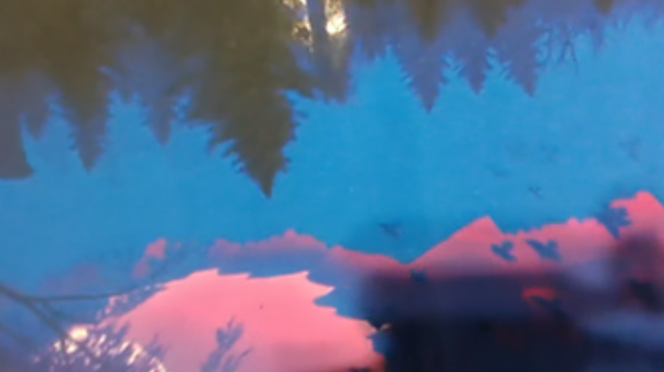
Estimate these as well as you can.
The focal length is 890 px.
1. From this vantage point, how far off is the spot at pixel (536, 274) in centimeters? Tell me briefly.
Its depth is about 44.4 centimetres.
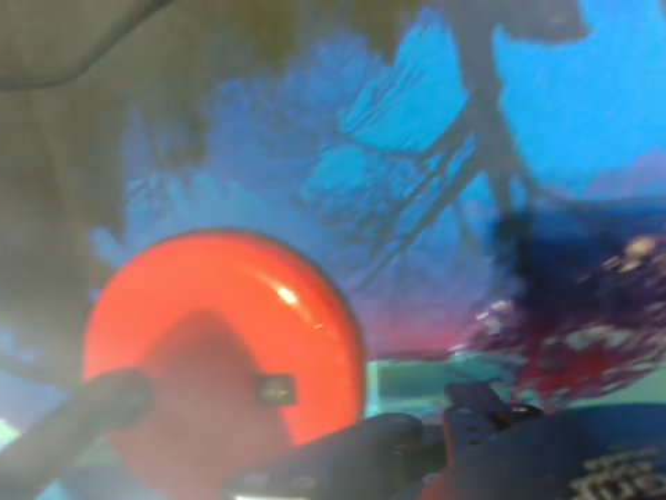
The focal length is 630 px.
2. From this vantage point, how far off is the spot at pixel (511, 270) in centimeters? Tell me briefly.
Its depth is about 26.3 centimetres.
